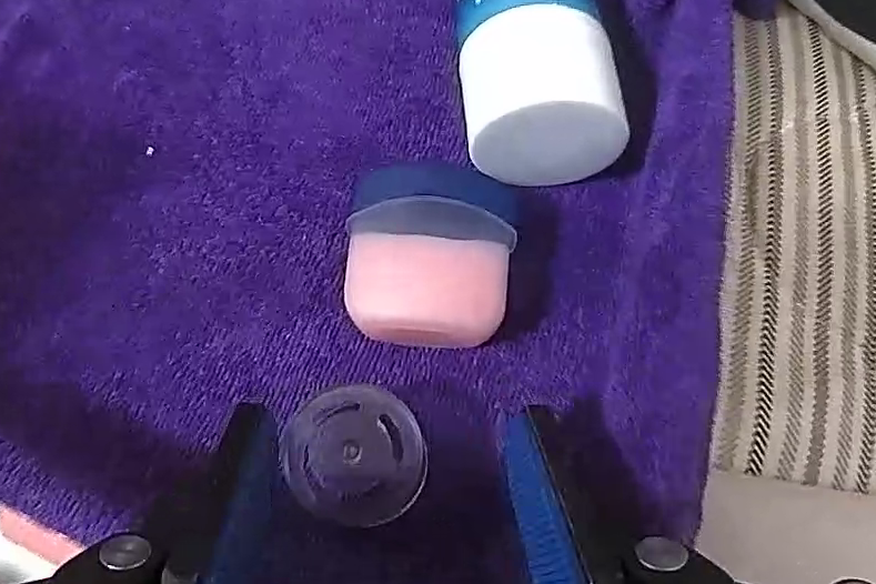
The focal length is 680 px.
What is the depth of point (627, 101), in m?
0.164
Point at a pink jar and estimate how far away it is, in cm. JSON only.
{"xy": [430, 272], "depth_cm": 13.5}
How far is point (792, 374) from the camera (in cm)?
14.1
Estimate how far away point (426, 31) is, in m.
0.182
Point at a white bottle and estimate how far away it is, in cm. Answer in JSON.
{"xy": [535, 39], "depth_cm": 13.7}
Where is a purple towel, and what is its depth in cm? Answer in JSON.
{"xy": [178, 117], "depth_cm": 17.7}
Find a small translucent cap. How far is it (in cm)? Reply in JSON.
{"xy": [352, 457], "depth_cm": 12.1}
